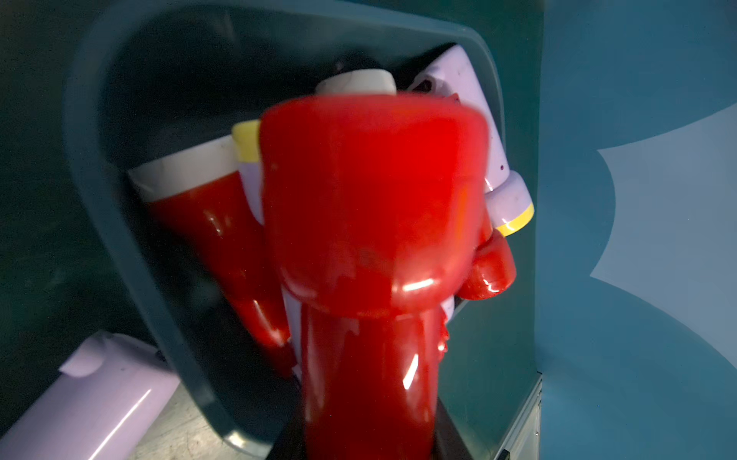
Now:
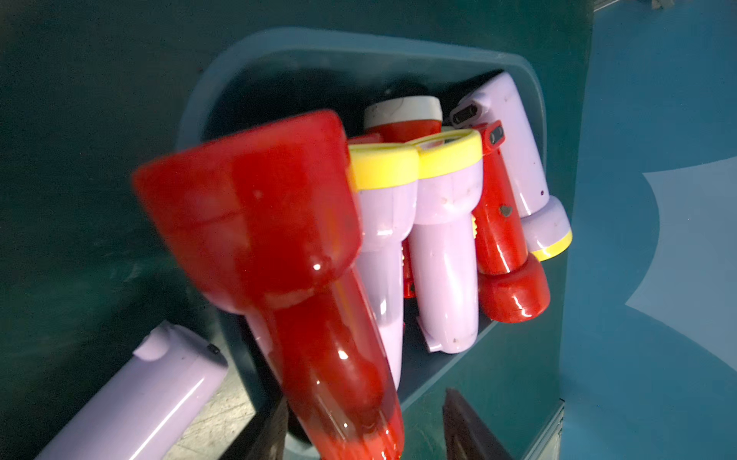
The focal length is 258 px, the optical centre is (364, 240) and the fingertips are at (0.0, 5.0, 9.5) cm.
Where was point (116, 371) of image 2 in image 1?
[43, 391]
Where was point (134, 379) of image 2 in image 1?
[63, 399]
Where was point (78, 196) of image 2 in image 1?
out of view
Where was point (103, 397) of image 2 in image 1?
[25, 423]
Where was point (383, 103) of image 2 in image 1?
[332, 79]
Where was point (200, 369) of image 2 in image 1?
[145, 380]
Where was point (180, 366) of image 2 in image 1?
[120, 378]
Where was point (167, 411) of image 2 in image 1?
[108, 430]
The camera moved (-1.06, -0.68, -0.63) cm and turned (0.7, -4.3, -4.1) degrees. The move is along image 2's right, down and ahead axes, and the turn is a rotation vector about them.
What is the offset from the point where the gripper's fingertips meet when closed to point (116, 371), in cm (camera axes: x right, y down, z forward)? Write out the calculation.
Same point in image 1: (43, 391)
Lens distortion: small
With the camera's turn undone = (43, 391) rotated by (-0.7, 4.3, 4.1) degrees = (78, 361)
Disparity in x = 78 - 116 = -38 px
Pixels from centre = 78 - 364 = -286 px
Depth = (focal length * move right - pixels from centre * move ahead) / disparity = (258 * (-1.06) - (-286) * (-0.63)) / (-38) = (-273.48 - 180.18) / (-38) = -453.66 / (-38) = 11.9 cm
Right of the camera ~ -11.5 cm
Down from the camera ~ 5.7 cm
From the fingertips = (right, down, depth) - fingertips = (-11.5, 5.7, 11.9) - (0.0, 5.0, 9.5) = (-11.5, 0.7, 2.4) cm
Would the fingertips close on that exact spot? no
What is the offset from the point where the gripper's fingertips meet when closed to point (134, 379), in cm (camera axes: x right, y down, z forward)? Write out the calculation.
Same point in image 1: (63, 399)
Lens distortion: small
With the camera's turn undone = (63, 399) rotated by (-0.7, 4.3, 4.1) degrees = (94, 371)
Disparity in x = 94 - 134 = -40 px
Pixels from centre = 94 - 364 = -270 px
Depth = (focal length * move right - pixels from centre * move ahead) / disparity = (258 * (-1.06) - (-270) * (-0.63)) / (-40) = (-273.48 - 170.1) / (-40) = -443.58 / (-40) = 11.1 cm
Right of the camera ~ -10.0 cm
Down from the camera ~ 5.6 cm
From the fingertips = (right, down, depth) - fingertips = (-10.0, 5.6, 11.1) - (0.0, 5.0, 9.5) = (-10.0, 0.6, 1.6) cm
Would the fingertips close on that exact spot? no
